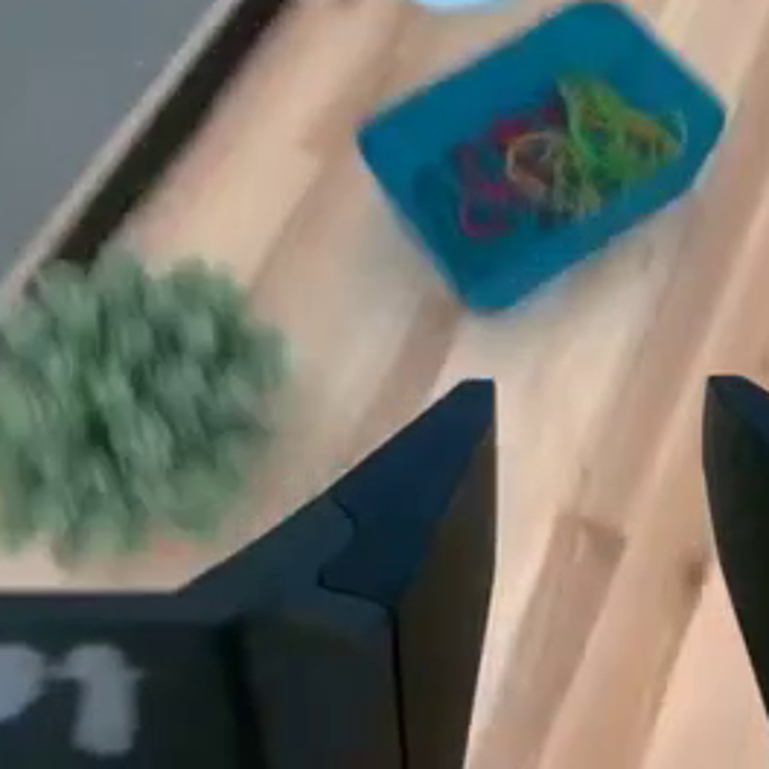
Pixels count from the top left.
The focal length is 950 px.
Q: The teal bin width? Roughly is fine.
A: 187 millimetres.
Q: Which lies at a shorter distance from the camera: the teal bin or the spiky green plant?
A: The spiky green plant.
